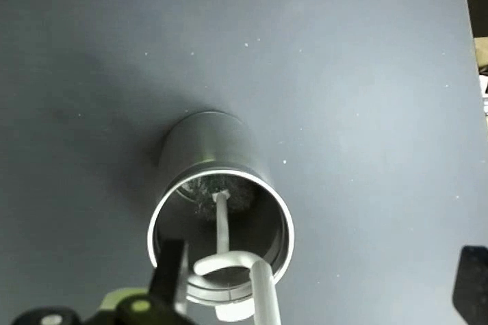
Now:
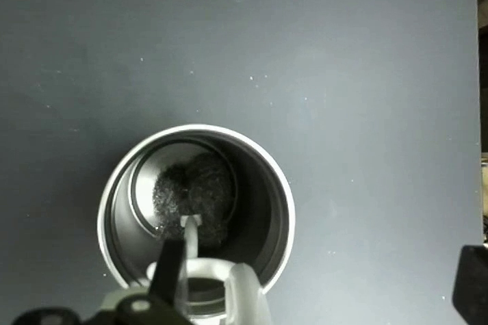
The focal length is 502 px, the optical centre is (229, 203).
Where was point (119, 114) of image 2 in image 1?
[139, 106]
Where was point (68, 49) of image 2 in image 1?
[80, 61]
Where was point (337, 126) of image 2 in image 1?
[334, 68]
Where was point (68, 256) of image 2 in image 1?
[130, 232]
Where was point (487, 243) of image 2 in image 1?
out of view
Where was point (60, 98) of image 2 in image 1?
[86, 105]
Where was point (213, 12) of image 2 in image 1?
out of view
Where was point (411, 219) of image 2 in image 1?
[417, 136]
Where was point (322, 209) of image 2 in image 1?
[334, 145]
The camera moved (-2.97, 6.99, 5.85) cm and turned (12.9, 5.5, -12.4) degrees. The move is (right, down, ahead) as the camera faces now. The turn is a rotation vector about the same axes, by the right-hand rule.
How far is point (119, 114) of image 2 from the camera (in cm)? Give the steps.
In image 1: (139, 106)
Lens distortion: small
Without the rotation = (139, 106) rotated by (-12.9, -5.5, 12.4) degrees = (102, 196)
Parallax in y = 196 - 114 = 82 px
Pixels from centre = 196 - 203 = -7 px
Depth = (focal length × move down - pixels from centre × move ahead) / parallax = (502 × 6.99 - (-7) × 5.85) / 82 = (3508.98 - (-40.95)) / 82 = 3549.93 / 82 = 43.3 cm
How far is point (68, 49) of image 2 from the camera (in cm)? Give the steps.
In image 1: (80, 61)
Lens distortion: small
Without the rotation = (80, 61) rotated by (-12.9, -5.5, 12.4) degrees = (56, 141)
Parallax in y = 141 - 49 = 92 px
Pixels from centre = 141 - 203 = -62 px
Depth = (focal length × move down - pixels from centre × move ahead) / parallax = (502 × 6.99 - (-62) × 5.85) / 92 = (3508.98 - (-362.7)) / 92 = 3871.68 / 92 = 42.1 cm
